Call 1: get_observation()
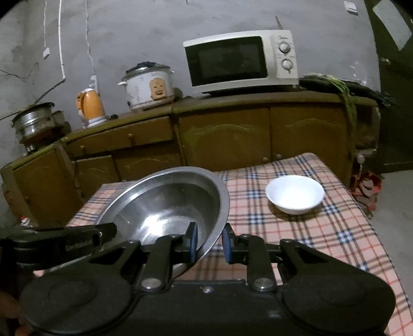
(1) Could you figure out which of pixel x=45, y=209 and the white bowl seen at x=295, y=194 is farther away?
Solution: pixel x=45, y=209
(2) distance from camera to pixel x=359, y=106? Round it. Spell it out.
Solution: sixty-eight centimetres
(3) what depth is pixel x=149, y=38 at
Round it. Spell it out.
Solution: ninety-seven centimetres
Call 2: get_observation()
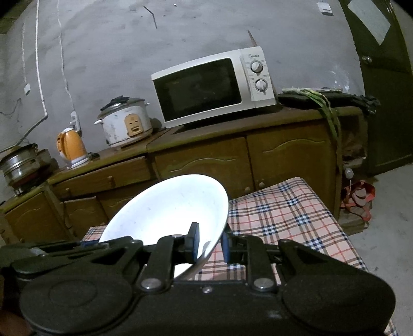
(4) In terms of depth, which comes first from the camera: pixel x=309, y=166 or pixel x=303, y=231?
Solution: pixel x=303, y=231
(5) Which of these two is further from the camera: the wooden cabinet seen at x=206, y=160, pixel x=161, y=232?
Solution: the wooden cabinet seen at x=206, y=160
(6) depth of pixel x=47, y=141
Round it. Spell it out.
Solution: one hundred twenty-eight centimetres
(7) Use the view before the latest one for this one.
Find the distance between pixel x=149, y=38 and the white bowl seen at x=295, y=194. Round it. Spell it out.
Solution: one hundred twenty-six centimetres
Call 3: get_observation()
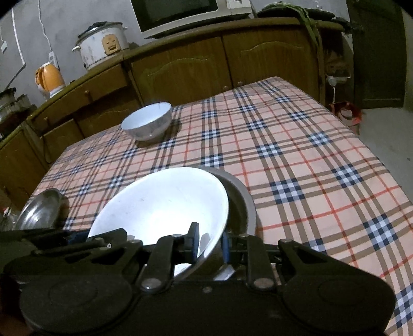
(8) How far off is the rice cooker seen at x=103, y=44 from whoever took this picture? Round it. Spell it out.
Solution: sixty-four centimetres
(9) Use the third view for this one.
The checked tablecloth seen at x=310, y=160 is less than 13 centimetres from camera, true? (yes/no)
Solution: no
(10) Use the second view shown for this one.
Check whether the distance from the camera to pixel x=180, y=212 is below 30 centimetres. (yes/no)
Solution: yes
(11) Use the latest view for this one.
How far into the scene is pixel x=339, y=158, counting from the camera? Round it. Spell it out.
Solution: twenty-five centimetres
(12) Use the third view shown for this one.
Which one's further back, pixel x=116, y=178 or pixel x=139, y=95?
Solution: pixel x=139, y=95
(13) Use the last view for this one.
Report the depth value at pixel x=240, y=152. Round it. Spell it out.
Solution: thirty-three centimetres
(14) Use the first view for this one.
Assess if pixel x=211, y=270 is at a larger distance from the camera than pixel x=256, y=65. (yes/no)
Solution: no
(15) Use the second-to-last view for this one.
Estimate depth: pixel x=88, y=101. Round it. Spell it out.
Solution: one hundred twelve centimetres
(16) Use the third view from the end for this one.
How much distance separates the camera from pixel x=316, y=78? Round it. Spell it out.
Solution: sixty-five centimetres
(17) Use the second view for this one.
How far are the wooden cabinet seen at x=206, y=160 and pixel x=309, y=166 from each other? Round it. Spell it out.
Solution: forty centimetres
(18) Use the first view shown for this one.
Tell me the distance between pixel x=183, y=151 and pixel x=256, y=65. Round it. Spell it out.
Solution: forty-eight centimetres
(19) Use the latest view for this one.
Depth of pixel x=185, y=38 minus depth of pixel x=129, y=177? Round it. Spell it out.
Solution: nineteen centimetres
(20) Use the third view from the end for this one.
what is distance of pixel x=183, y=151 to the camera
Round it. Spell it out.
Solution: eighty-one centimetres
